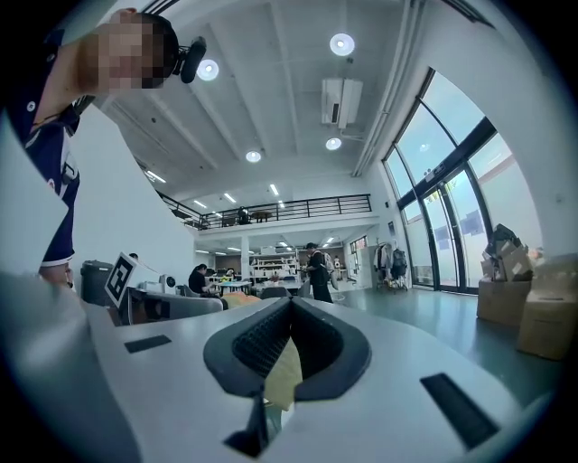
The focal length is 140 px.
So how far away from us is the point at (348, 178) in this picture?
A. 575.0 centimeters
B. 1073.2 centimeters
A
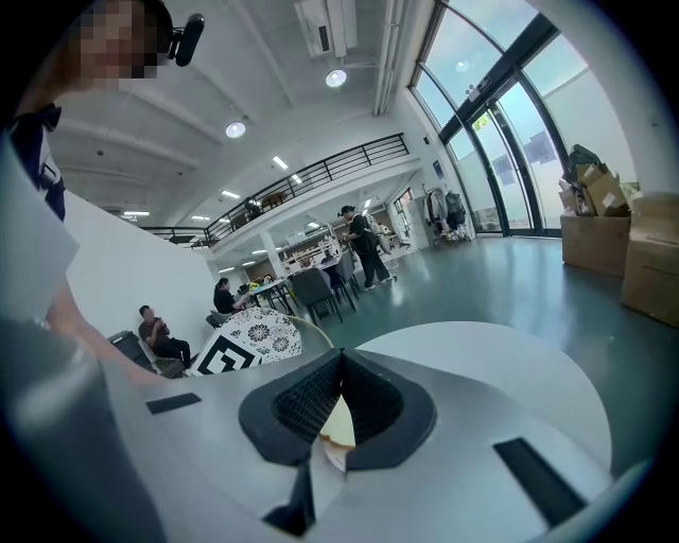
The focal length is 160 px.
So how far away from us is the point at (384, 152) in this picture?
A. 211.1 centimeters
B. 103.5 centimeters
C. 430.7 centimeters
C
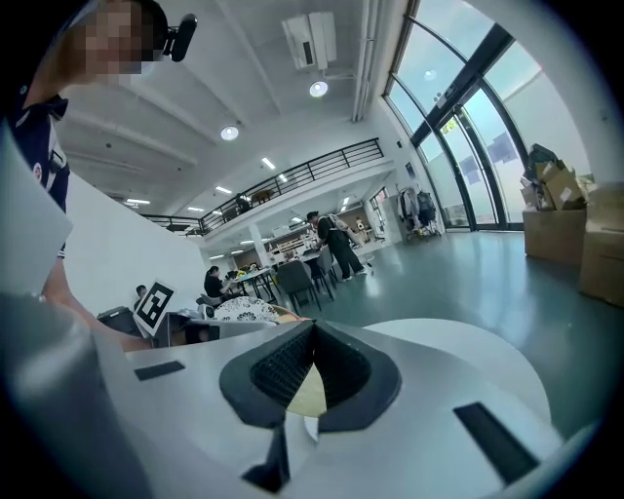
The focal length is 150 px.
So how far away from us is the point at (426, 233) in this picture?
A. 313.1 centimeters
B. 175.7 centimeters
A
